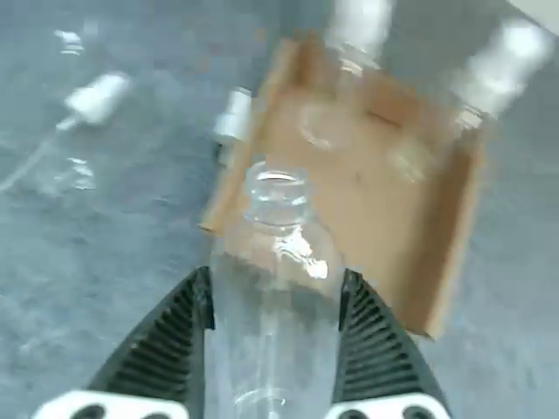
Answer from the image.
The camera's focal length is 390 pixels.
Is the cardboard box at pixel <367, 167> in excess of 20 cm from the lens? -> Yes.
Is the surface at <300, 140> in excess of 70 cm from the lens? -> No.
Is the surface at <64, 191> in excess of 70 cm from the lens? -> No.
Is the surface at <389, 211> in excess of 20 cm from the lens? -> Yes.
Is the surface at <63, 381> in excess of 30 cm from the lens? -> No.
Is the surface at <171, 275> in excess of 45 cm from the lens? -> No.
